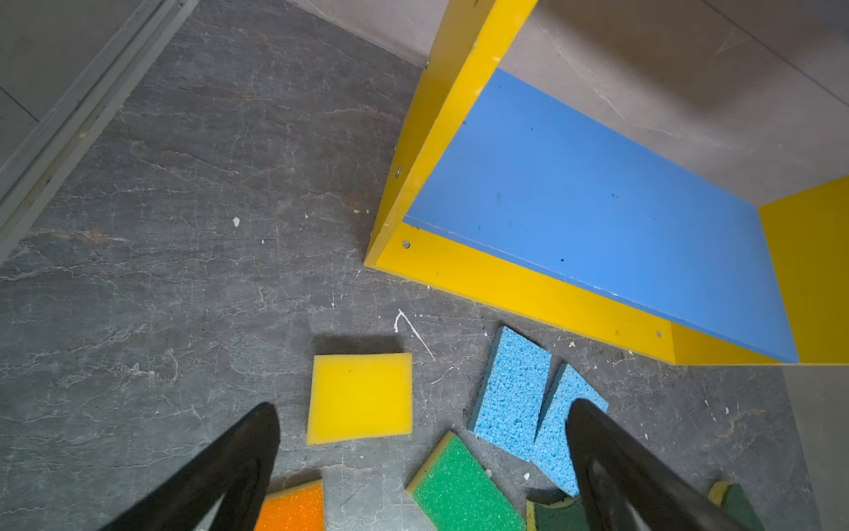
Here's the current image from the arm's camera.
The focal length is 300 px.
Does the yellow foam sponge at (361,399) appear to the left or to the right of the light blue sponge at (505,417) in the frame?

left

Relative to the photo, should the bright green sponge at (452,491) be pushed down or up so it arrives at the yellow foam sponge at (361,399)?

up

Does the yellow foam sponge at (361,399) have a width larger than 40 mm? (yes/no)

Yes.

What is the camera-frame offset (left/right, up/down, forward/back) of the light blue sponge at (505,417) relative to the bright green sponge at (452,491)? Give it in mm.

right by 66; up by 45; forward by 47

